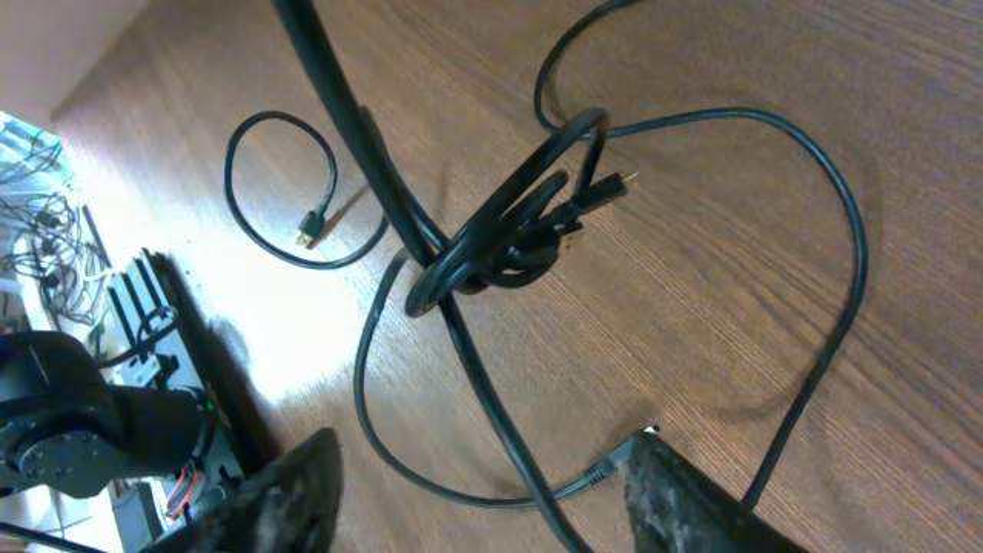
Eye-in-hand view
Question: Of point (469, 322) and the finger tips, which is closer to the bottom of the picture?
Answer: The finger tips.

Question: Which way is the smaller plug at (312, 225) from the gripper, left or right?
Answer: Left.

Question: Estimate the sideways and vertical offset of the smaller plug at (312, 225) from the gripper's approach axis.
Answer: Left: 15.0 centimeters, down: 6.5 centimeters.

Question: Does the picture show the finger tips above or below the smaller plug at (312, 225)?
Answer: Below.

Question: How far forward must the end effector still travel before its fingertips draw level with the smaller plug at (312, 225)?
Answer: 32.9 centimeters.

